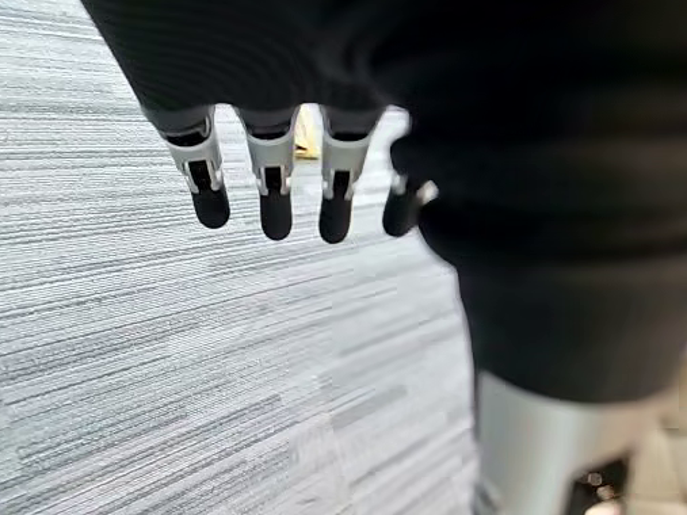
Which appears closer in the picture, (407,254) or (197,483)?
(197,483)

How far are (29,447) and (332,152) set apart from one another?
0.56 meters

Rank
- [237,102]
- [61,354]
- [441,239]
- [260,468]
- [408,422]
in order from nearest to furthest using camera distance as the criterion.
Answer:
[441,239] → [237,102] → [61,354] → [260,468] → [408,422]

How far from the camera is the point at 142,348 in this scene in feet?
1.89

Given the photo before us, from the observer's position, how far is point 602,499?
0.06 m

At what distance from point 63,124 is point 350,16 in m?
0.66

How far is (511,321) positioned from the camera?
5.7cm

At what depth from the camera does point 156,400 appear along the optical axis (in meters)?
0.57

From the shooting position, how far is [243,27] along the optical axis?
7.0cm

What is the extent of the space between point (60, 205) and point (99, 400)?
25.8 cm

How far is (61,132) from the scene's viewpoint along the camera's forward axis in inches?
22.91

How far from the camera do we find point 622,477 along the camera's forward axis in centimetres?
5.8

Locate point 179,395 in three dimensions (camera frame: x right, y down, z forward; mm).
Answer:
(-236, 198, 591)

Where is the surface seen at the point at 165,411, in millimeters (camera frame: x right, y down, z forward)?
(-249, 216, 574)

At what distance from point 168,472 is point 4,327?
27.3 cm

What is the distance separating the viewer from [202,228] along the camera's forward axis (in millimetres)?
671

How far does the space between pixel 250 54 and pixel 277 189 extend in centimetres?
9.3

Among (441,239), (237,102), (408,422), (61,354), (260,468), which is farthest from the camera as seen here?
(408,422)

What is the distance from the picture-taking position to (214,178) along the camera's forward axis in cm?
14.9

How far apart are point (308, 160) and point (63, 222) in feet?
1.40

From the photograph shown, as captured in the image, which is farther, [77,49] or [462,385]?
[462,385]

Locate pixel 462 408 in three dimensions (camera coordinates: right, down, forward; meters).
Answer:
(0.279, 0.356, 0.967)
